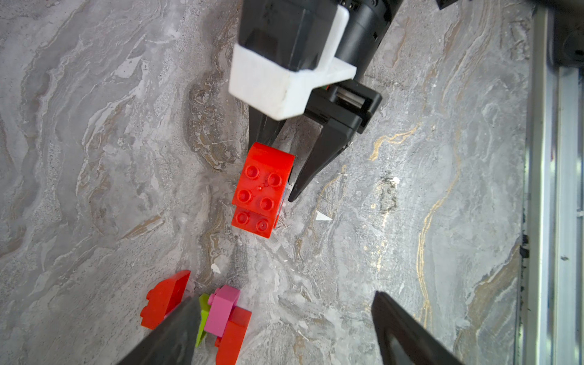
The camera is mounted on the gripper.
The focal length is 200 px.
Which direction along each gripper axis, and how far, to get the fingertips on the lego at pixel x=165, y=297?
Left 11.7cm / down 9.0cm / forward 6.9cm
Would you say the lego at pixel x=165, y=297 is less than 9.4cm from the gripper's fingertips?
Nope
